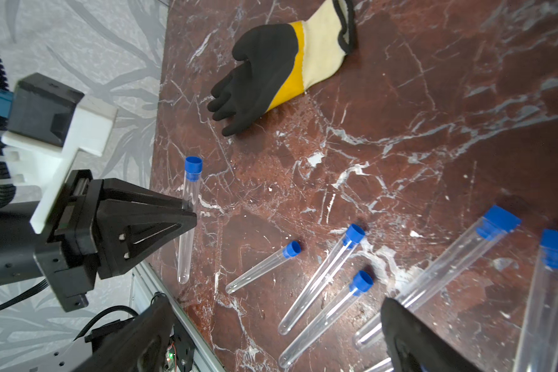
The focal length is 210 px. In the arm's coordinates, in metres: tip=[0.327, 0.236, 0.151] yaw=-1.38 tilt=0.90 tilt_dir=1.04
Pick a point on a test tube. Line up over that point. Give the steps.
Test tube: at (348, 241)
Spot straight below the gripper: (379, 255)
Error right in the picture ≈ -0.024 m
Error up in the picture ≈ 0.010 m
Picture right, in the arm's axes = (cos(yaw), sin(yaw)) = (cos(-1.38), sin(-1.38)) = (0.190, -0.982)
Picture up, in the arm's axes = (-sin(yaw), cos(yaw)) = (0.982, 0.190)
Move = error right × picture right + error up × picture up = -0.024 × (0.190, -0.982) + 0.010 × (0.982, 0.190) = (0.005, 0.025) m
Target = tip + move = (0.327, 0.236) + (0.005, 0.025) = (0.332, 0.261) m
Distance to move = √(0.005² + 0.025²) = 0.025 m
Lined up to begin with (within 0.02 m)? 0.025 ≥ 0.02, so no
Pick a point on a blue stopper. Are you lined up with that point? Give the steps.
Blue stopper: at (292, 249)
Spot straight below the gripper: (379, 255)
Error right in the picture ≈ -0.091 m
Error up in the picture ≈ -0.006 m, after correcting for the viewing angle (in raw pixels, the point is above the landing spot)
Picture right, in the arm's axes = (cos(yaw), sin(yaw)) = (cos(-1.38), sin(-1.38)) = (0.190, -0.982)
Picture up, in the arm's axes = (-sin(yaw), cos(yaw)) = (0.982, 0.190)
Move = error right × picture right + error up × picture up = -0.091 × (0.190, -0.982) + (-0.006) × (0.982, 0.190) = (-0.023, 0.088) m
Target = tip + move = (0.327, 0.236) + (-0.023, 0.088) = (0.304, 0.324) m
Distance to move = √((-0.023)² + 0.088²) = 0.091 m
Lined up (within 0.02 m)? 0.091 ≥ 0.02, so no
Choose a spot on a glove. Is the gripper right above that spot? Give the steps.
Glove: at (292, 55)
Spot straight below the gripper: (379, 255)
Error right in the picture ≈ -0.083 m
Error up in the picture ≈ 0.209 m
Picture right, in the arm's axes = (cos(yaw), sin(yaw)) = (cos(-1.38), sin(-1.38)) = (0.190, -0.982)
Picture up, in the arm's axes = (-sin(yaw), cos(yaw)) = (0.982, 0.190)
Move = error right × picture right + error up × picture up = -0.083 × (0.190, -0.982) + 0.209 × (0.982, 0.190) = (0.189, 0.121) m
Target = tip + move = (0.327, 0.236) + (0.189, 0.121) = (0.516, 0.357) m
Distance to move = √(0.189² + 0.121²) = 0.224 m
Lined up (within 0.02 m)? 0.224 ≥ 0.02, so no
